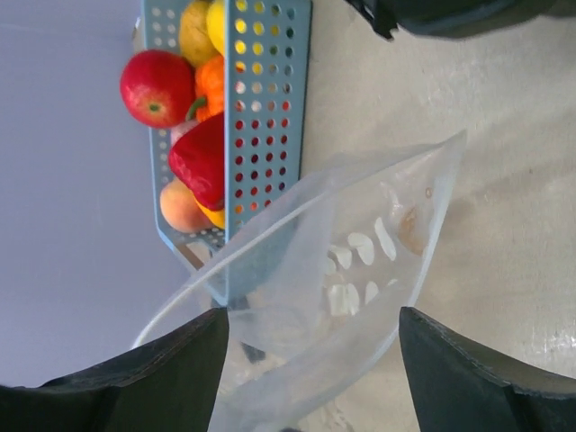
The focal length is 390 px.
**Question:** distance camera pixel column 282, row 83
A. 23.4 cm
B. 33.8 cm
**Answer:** B

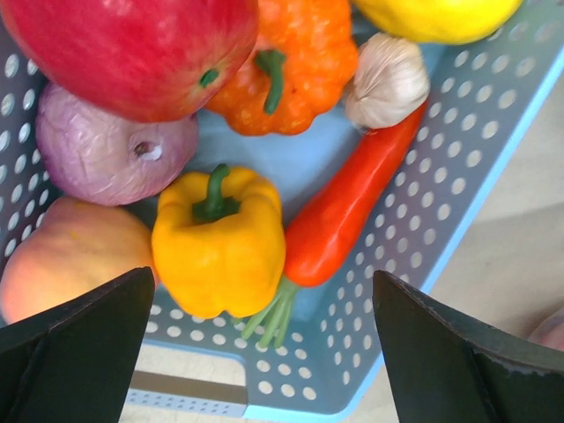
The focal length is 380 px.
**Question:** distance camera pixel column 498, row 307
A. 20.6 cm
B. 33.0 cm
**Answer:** B

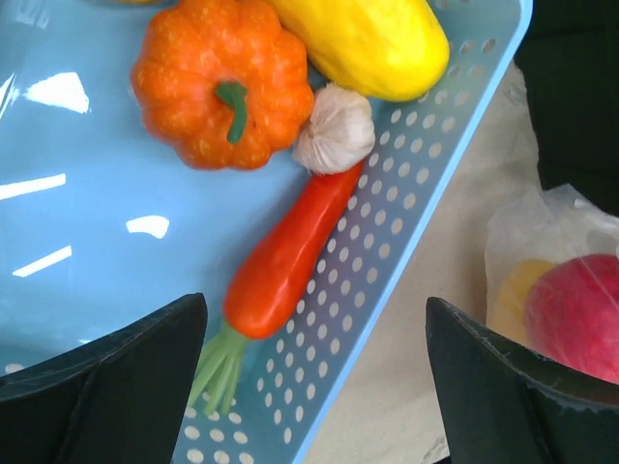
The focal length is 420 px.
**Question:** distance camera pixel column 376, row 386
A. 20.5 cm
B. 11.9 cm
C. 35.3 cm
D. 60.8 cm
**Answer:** C

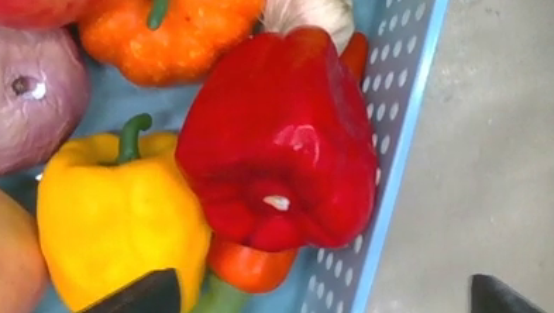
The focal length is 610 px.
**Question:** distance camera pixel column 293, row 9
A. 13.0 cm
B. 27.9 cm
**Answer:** B

